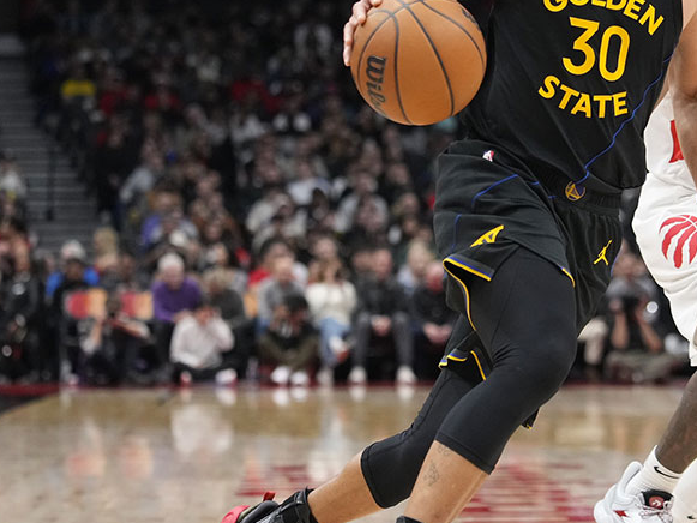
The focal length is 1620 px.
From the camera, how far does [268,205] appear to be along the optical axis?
55.0ft

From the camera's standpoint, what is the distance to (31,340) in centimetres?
1458

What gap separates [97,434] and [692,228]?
5.65 metres

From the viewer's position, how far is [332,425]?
9.72 meters

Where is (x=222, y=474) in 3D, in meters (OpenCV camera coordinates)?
(-0.55, 0.94, 7.23)

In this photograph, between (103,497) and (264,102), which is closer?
(103,497)

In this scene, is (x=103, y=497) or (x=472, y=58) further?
(x=103, y=497)

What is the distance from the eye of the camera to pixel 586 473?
7223mm

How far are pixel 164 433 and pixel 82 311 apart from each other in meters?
5.13

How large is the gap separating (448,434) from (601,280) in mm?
569

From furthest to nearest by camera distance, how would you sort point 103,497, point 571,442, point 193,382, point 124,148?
1. point 124,148
2. point 193,382
3. point 571,442
4. point 103,497

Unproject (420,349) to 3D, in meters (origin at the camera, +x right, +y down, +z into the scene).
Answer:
(0.63, 0.78, 14.26)

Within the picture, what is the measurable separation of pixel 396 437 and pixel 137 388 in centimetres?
1050

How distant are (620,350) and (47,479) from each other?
804cm

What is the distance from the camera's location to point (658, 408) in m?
11.0

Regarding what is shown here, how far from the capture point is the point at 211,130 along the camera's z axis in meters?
19.1

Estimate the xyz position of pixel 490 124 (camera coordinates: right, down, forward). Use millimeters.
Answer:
(309, -300, 3522)

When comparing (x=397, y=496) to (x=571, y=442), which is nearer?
(x=397, y=496)

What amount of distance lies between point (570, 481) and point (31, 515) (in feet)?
7.52

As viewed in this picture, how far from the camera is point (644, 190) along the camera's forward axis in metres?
4.65

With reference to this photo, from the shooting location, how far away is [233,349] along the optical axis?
14.3 meters

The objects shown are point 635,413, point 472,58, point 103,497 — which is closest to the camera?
point 472,58

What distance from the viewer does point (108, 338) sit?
1429 centimetres
